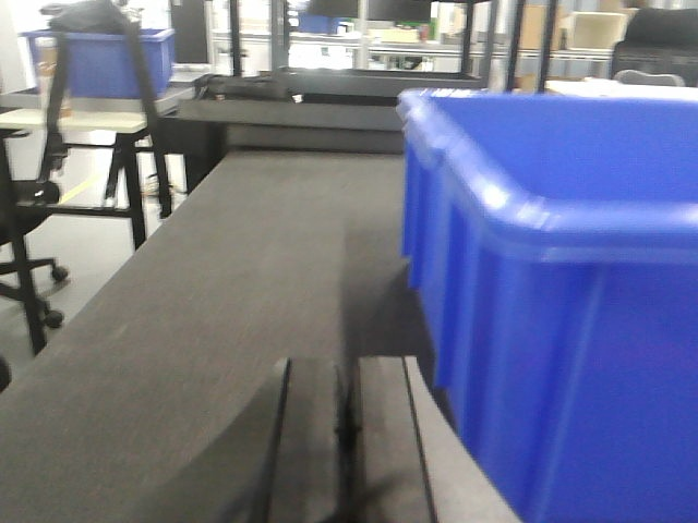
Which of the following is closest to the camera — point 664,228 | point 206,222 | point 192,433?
point 664,228

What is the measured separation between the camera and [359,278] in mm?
525

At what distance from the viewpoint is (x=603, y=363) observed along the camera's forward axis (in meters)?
0.219

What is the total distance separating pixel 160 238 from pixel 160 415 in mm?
310

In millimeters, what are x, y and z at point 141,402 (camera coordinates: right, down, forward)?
(-126, 106, 353)

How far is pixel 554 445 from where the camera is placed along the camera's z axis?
0.767 feet

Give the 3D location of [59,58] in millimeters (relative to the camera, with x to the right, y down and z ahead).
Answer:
(-638, -417, 1265)

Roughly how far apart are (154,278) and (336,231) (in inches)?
8.60

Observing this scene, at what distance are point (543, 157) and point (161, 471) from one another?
42.6cm

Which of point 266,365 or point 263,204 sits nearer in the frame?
point 266,365

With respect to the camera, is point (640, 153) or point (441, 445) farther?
point (640, 153)

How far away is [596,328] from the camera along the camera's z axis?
211mm

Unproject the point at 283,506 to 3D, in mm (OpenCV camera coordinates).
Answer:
(-6, 33, 67)

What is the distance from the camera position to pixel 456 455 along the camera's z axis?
7.6 centimetres

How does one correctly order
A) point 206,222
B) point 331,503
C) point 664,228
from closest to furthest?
point 331,503 → point 664,228 → point 206,222

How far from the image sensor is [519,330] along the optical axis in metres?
0.223

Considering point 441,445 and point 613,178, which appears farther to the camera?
point 613,178

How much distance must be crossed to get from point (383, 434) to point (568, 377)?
0.169 metres

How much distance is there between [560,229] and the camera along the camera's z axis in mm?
194

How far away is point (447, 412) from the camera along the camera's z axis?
1.091 feet

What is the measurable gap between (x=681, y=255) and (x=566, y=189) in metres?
0.358

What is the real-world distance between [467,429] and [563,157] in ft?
1.122

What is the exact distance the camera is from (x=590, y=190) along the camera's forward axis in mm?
534
